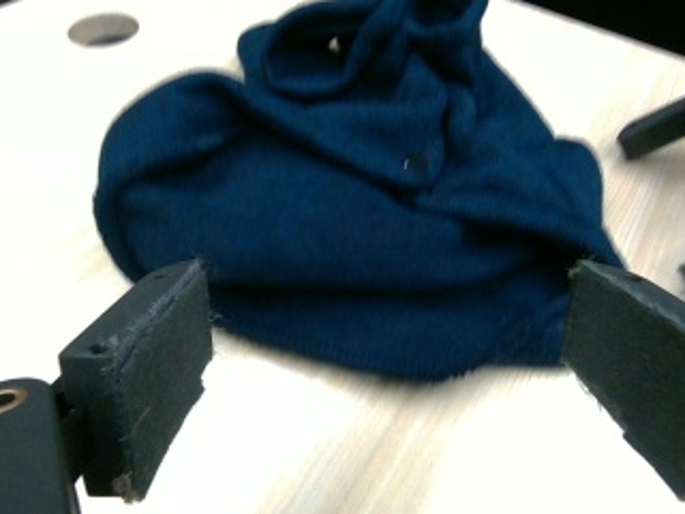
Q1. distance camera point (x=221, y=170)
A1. about 0.193 m

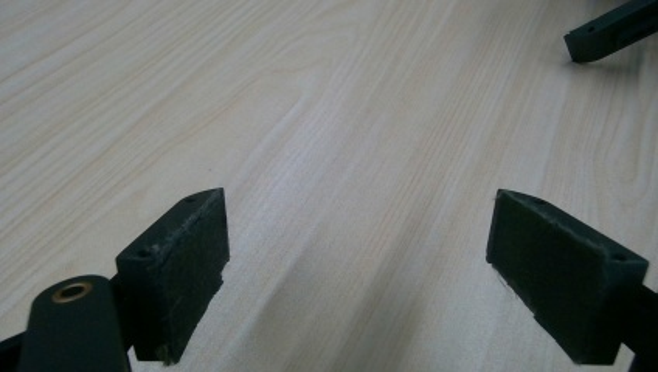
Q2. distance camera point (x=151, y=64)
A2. about 0.189 m

